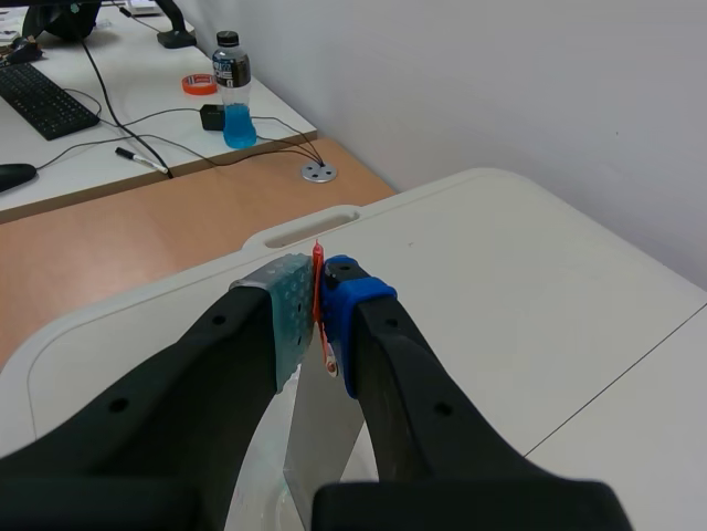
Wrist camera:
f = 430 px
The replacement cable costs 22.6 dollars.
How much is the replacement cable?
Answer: The replacement cable costs 22.6 dollars.
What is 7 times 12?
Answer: 7 times 12 is 84.
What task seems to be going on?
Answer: A robot gripper is holding a thin red-handled tool with a flat blade over a white board.
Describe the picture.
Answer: A black gripper with blue on its fingers pinches a thin red object above a white board, with a keyboard, a bottle and cables on a desk behind.
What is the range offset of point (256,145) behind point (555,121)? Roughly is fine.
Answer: 390 mm.
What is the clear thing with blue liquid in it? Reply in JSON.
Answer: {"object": "bottle"}
